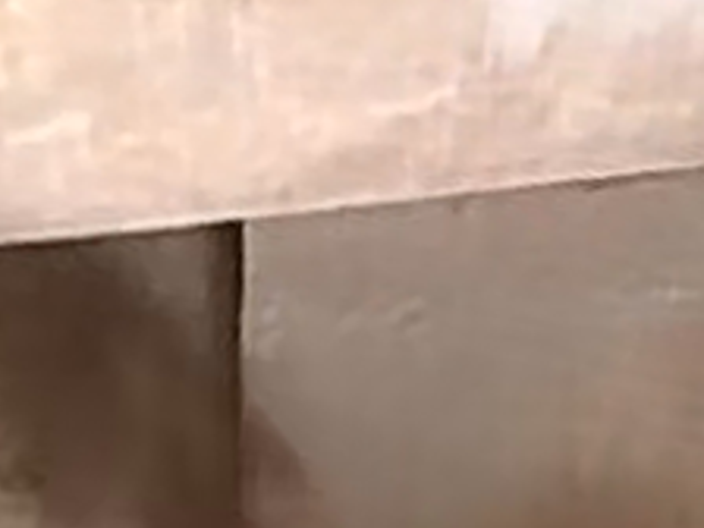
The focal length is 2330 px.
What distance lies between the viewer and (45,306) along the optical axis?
723 mm

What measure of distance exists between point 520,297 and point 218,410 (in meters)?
0.097

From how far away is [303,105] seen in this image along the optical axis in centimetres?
62.7

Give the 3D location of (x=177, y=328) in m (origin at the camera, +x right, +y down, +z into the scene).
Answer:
(-0.052, 0.019, 0.714)

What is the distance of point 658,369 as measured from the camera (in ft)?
2.240

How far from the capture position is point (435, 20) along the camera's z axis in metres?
0.613

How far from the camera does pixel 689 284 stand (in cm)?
68.7

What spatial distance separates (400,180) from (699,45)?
91mm

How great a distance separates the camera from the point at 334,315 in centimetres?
69.5

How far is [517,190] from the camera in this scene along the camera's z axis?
26.89 inches

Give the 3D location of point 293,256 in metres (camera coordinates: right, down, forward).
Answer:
(-0.017, -0.002, 0.701)

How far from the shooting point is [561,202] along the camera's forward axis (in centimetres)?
69.6

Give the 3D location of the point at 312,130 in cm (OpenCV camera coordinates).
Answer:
(-1.0, -3.6, 63.4)

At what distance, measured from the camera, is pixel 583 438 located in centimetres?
68.0
